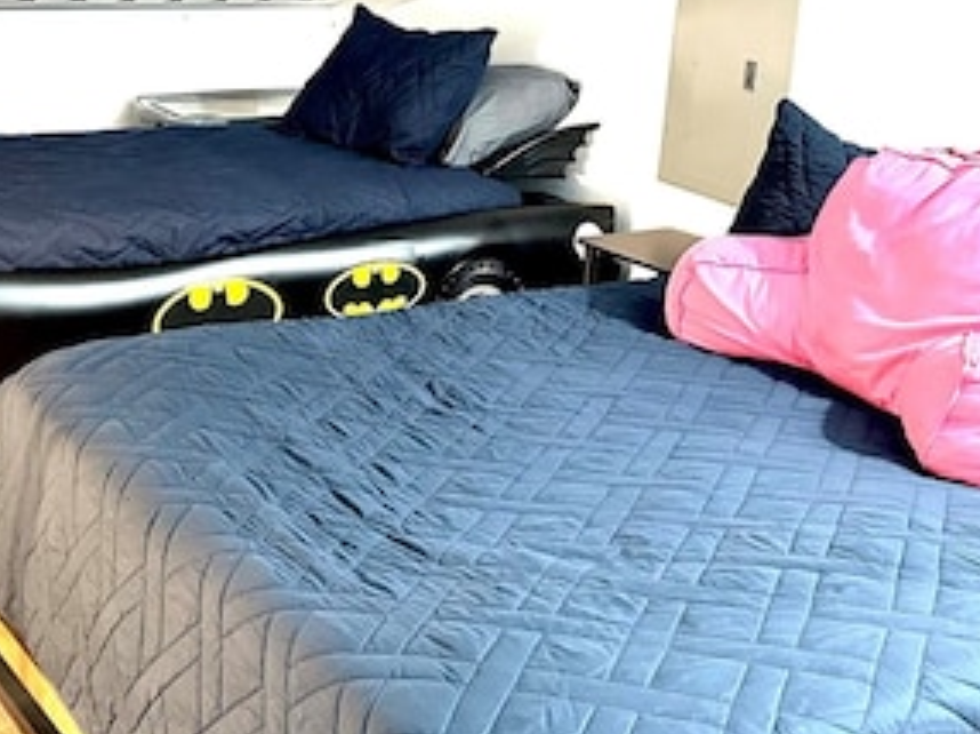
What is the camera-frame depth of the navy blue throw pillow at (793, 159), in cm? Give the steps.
Edge pixels: (811, 113), (736, 232)
Physical size across the view ≈ 26.4 cm
Size in the image = √((811 - 736)² + (232 - 113)²) = 141 px
Focal length ≈ 1770 px
Distance from the camera = focal length · physical size / size in the image = 1770 · 26.4 / 141 = 331.4 cm
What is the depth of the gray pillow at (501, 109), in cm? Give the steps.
Edge pixels: (527, 63), (471, 167)
Physical size across the view ≈ 30.5 cm
Size in the image = √((527 - 471)² + (167 - 63)²) = 118 px
Distance from the camera = focal length · physical size / size in the image = 1770 · 30.5 / 118 = 457.5 cm
